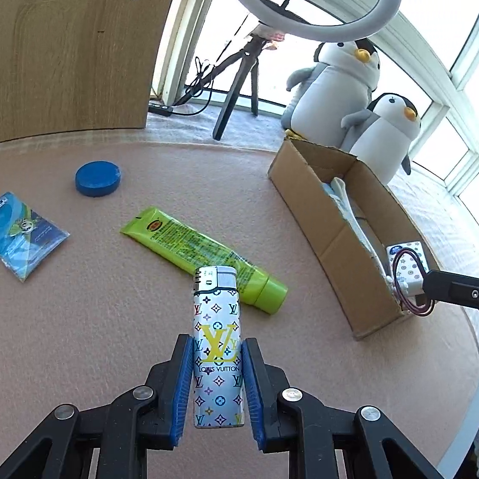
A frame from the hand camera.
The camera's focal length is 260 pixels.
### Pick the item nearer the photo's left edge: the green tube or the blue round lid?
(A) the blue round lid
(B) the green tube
A

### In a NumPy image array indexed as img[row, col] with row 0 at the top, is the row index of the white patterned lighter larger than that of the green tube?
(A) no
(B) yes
B

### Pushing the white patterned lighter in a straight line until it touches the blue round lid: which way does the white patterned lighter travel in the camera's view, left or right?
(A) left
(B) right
A

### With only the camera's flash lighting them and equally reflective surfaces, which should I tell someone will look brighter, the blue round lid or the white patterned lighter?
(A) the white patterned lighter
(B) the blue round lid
A

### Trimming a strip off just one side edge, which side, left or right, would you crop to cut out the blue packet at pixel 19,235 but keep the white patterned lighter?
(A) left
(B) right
A

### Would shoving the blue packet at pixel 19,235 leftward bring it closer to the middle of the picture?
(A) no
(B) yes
A

